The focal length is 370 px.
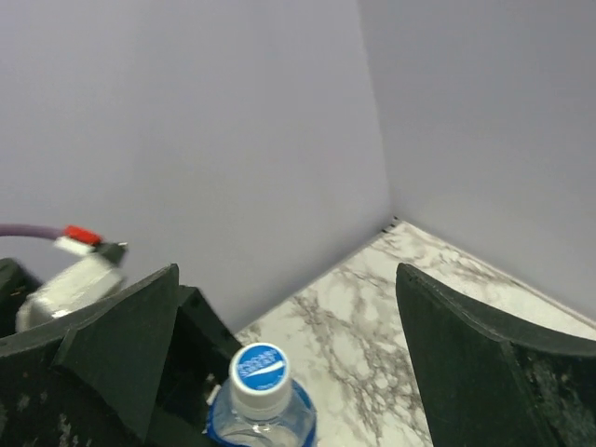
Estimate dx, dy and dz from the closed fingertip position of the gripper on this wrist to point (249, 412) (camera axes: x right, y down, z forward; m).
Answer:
(-0.020, 0.072, 0.030)

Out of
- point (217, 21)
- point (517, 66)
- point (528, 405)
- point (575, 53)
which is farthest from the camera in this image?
point (217, 21)

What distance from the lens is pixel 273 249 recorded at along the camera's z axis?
2.722 ft

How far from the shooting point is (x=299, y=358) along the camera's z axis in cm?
74.3

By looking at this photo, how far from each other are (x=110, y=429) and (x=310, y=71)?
0.704 meters

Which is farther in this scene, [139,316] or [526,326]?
[139,316]

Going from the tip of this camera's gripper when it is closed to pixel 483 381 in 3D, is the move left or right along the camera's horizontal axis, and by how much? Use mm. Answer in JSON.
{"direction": "right", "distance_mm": 44}

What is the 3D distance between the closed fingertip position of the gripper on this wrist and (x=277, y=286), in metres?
0.748

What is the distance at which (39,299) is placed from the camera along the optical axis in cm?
17.4

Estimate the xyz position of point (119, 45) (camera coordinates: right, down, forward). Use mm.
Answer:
(-260, -260, 518)

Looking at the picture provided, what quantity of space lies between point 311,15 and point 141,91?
1.091ft

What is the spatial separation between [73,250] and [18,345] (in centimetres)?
15.2

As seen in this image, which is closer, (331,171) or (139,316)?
(139,316)

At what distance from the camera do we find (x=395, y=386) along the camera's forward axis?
0.650m

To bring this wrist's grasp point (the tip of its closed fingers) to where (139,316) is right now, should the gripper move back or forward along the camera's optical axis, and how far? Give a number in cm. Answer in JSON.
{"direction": "back", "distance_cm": 3.7}

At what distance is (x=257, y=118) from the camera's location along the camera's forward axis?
682 millimetres

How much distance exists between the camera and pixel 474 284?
0.768m

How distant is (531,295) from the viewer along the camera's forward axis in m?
0.713

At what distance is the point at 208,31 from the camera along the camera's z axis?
1.881ft

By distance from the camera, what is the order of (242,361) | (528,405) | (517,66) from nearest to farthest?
(528,405)
(242,361)
(517,66)

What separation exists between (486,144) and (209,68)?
49.6 cm

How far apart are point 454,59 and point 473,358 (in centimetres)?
64.9

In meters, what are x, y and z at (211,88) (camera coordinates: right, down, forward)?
(-0.150, -0.233, 0.613)

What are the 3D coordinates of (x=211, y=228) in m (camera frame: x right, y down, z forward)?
(-0.176, 0.005, 0.723)

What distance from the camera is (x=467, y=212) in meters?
0.773

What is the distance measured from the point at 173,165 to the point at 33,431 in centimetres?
60.2

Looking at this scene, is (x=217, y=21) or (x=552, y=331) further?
(x=217, y=21)
